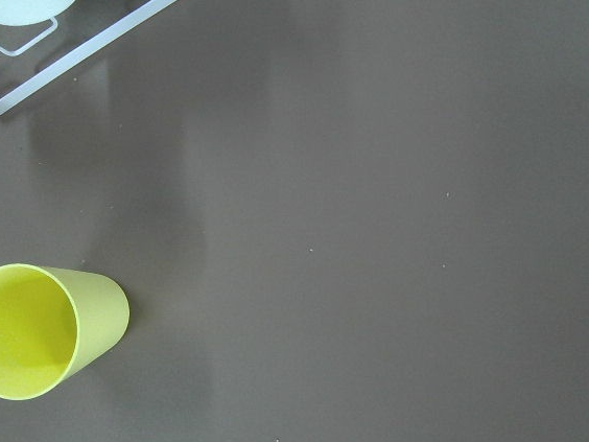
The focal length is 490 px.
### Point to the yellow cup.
40,327

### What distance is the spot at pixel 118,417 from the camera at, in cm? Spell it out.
Thirty-five centimetres

